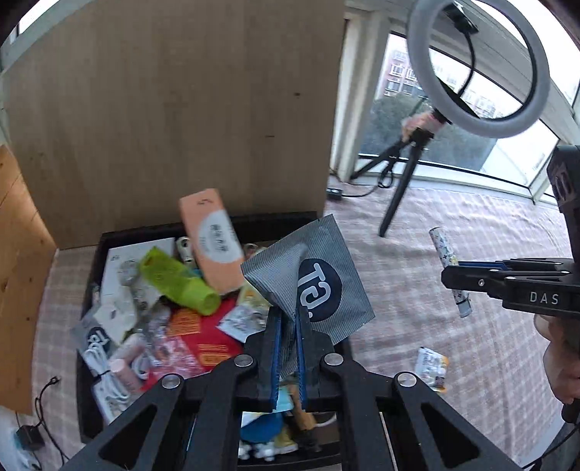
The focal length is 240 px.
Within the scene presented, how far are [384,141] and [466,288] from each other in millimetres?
425

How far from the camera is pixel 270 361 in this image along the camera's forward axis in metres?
0.08

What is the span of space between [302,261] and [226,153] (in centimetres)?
20.7

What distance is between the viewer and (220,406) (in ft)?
0.17

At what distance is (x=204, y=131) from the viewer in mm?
255

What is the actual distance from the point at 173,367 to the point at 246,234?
0.688 feet

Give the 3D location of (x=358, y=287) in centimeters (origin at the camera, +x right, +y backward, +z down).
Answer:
(4.1, -13.6, 3.1)

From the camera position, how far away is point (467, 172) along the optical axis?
0.52 m

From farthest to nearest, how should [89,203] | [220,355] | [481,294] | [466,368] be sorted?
[481,294]
[89,203]
[466,368]
[220,355]

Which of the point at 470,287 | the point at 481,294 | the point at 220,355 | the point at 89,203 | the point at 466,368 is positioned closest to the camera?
the point at 470,287

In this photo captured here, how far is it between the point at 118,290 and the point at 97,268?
0.07 m

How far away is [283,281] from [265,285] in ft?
0.03

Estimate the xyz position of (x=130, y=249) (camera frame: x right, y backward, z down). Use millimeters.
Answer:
(-235, -292, 18)

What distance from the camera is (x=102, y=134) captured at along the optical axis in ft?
0.72

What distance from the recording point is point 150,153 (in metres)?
0.26

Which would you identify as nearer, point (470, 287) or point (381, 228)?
point (470, 287)

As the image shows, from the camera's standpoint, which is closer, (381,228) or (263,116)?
(263,116)

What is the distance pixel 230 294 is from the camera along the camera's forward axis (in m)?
0.24

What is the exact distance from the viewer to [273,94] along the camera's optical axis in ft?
0.78

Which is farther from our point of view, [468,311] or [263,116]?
[263,116]

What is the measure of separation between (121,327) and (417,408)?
27.7 centimetres

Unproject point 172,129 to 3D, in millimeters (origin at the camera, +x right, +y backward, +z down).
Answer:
(-143, -245, -133)

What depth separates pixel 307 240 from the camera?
140 millimetres
